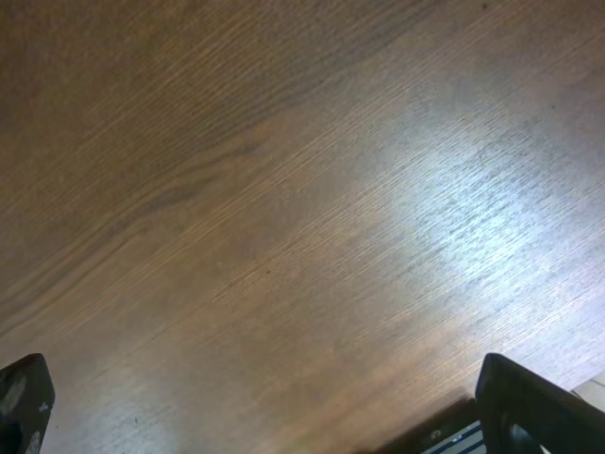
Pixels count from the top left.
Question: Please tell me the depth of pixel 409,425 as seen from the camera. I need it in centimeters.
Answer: 40.1 centimeters

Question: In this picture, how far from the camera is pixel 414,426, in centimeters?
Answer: 40.3 centimeters

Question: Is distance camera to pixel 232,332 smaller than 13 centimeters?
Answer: No

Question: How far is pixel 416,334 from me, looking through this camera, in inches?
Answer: 14.1 inches

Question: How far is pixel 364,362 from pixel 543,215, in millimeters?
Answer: 187 millimeters

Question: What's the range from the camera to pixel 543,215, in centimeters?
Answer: 33.4 centimeters

